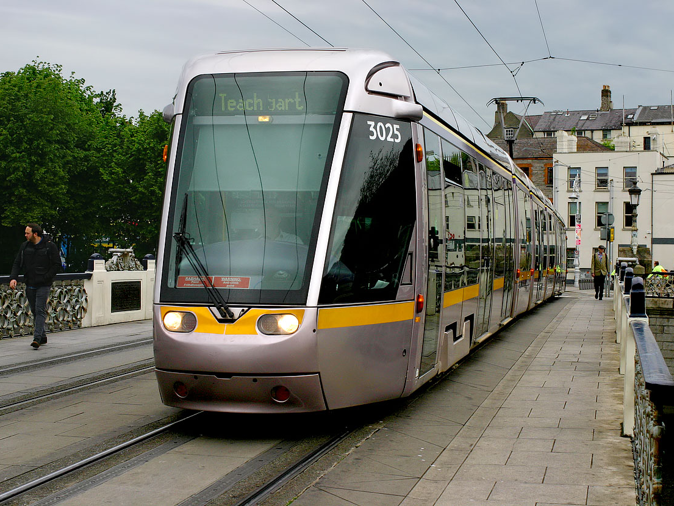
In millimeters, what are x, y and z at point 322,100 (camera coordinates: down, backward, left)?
(-1263, -6854, 121)

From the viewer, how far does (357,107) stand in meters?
6.84

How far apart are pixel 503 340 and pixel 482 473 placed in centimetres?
938

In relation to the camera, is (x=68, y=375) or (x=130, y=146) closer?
(x=68, y=375)

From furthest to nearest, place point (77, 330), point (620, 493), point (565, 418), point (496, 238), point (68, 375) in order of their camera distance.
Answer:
1. point (77, 330)
2. point (496, 238)
3. point (68, 375)
4. point (565, 418)
5. point (620, 493)

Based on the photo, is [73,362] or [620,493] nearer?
[620,493]

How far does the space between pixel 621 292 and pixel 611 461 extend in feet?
29.3

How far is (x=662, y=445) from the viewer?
3092 mm

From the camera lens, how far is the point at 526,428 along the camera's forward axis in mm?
7087

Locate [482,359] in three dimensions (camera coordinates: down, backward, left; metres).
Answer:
(1.55, -12.05, -2.13)

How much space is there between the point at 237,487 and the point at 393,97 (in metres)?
3.62

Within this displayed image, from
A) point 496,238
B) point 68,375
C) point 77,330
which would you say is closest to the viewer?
point 68,375

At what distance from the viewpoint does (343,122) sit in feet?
22.2

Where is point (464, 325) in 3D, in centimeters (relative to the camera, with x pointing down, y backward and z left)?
(85, -979, -151)

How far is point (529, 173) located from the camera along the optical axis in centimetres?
7893

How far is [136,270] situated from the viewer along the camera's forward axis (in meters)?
18.5

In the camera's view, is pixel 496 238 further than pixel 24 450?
Yes

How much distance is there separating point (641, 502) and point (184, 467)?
3.09 m

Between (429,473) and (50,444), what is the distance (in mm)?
2982

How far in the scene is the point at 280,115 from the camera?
22.4ft

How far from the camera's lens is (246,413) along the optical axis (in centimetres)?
691

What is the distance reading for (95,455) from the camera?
6057 mm

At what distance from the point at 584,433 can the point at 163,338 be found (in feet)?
11.6
